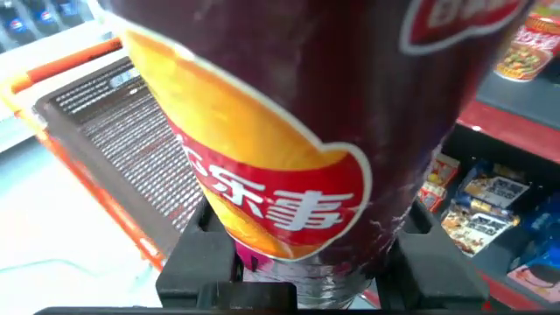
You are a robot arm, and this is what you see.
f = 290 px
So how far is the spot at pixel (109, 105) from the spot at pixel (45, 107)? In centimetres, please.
I'd say 11.9 cm.
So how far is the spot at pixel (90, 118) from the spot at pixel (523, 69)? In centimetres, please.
I'd say 79.7 cm.
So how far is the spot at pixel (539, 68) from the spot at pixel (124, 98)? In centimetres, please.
I'd say 77.2 cm.
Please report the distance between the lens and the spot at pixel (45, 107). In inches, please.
Roughly 22.4 in from the viewpoint.
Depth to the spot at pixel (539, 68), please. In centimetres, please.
Approximately 45.8 cm.
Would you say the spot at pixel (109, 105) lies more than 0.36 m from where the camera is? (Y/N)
Y
